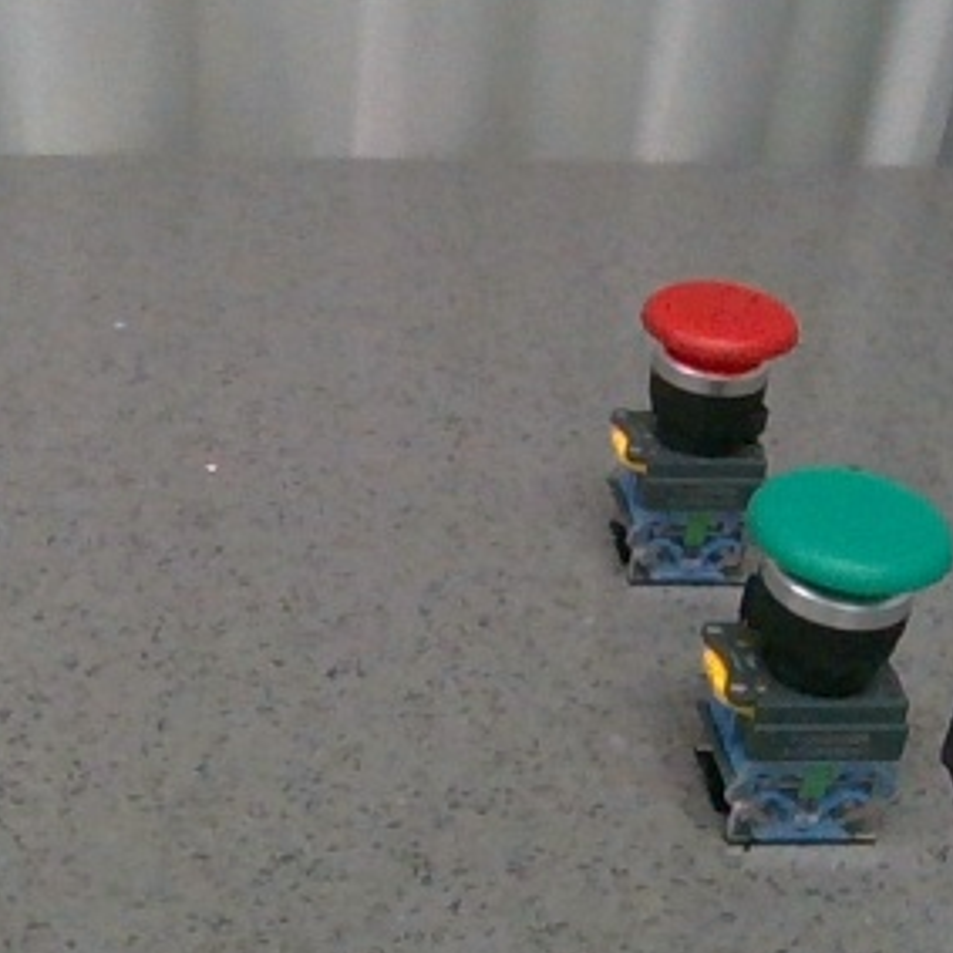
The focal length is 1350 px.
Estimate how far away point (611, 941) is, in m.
0.266
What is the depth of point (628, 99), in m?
0.672
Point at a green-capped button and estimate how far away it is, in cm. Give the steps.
Position in the image: (853, 533)
Endpoints: (752, 533), (951, 533)
Size in pixels = 951 - 752 = 199 px
Physical size: about 3.7 cm
Depth = focal length * physical size / size in pixels = 1350 * 3.7 / 199 = 25.1 cm
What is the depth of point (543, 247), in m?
0.583
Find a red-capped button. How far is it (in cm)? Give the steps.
Position in the image: (708, 324)
Endpoints: (644, 326), (796, 326)
Size in pixels = 796 - 644 = 152 px
Physical size: about 3.7 cm
Depth = focal length * physical size / size in pixels = 1350 * 3.7 / 152 = 32.9 cm
